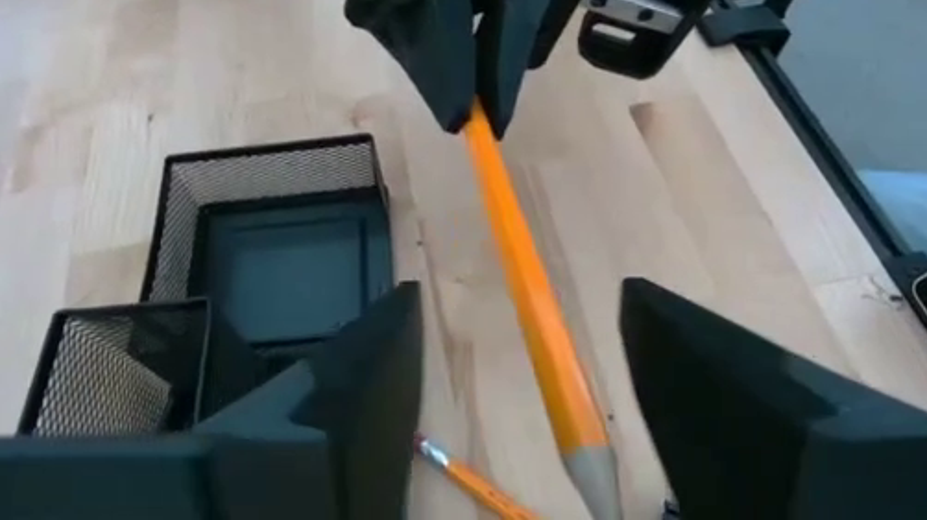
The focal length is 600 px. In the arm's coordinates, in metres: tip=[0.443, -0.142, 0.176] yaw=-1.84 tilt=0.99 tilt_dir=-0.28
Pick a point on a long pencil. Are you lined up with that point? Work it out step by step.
Long pencil: at (534, 286)
Spot straight below the gripper: (518, 298)
Gap right in the picture ≈ 0.002 m
Gap up in the picture ≈ -0.001 m
Picture right, in the arm's axes = (cos(yaw), sin(yaw)) = (cos(-1.84), sin(-1.84)) = (-0.266, -0.964)
Picture up, in the arm's axes = (-sin(yaw), cos(yaw)) = (0.964, -0.266)
Move = gap right · picture right + gap up · picture up = 0.002 · (-0.266, -0.964) + (-0.001) · (0.964, -0.266) = (-0.001, -0.002) m
Goal = tip + move = (0.443, -0.142) + (-0.001, -0.002) = (0.442, -0.144) m
Length of the move = √((-0.001)² + (-0.002)²) = 0.002 m
Lined up (within 0.02 m)? 0.002 < 0.02, so yes
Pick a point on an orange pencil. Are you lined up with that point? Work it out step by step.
Orange pencil: at (468, 480)
Spot straight below the gripper: (518, 298)
Gap right in the picture ≈ -0.007 m
Gap up in the picture ≈ 0.002 m
Picture right, in the arm's axes = (cos(yaw), sin(yaw)) = (cos(-1.84), sin(-1.84)) = (-0.266, -0.964)
Picture up, in the arm's axes = (-sin(yaw), cos(yaw)) = (0.964, -0.266)
Move = gap right · picture right + gap up · picture up = -0.007 · (-0.266, -0.964) + 0.002 · (0.964, -0.266) = (0.004, 0.006) m
Goal = tip + move = (0.443, -0.142) + (0.004, 0.006) = (0.447, -0.136) m
Length of the move = √(0.004² + 0.006²) = 0.007 m
Lined up (within 0.02 m)? 0.007 < 0.02, so yes
